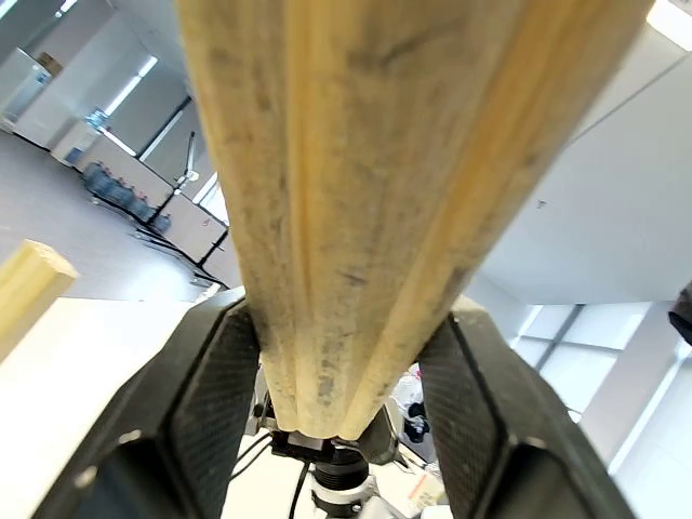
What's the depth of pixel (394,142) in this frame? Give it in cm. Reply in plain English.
From where the picture was taken, pixel (394,142) is about 4.0 centimeters away.

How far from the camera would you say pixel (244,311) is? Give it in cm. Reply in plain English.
Along the camera's viewing axis, pixel (244,311) is 7.8 centimeters out.

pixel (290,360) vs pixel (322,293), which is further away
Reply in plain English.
Comparing how far pixel (290,360) and pixel (322,293) are from the camera, the farther is pixel (290,360).

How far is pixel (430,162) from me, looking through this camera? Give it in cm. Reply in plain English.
Pixel (430,162) appears at a camera distance of 4.2 centimeters.

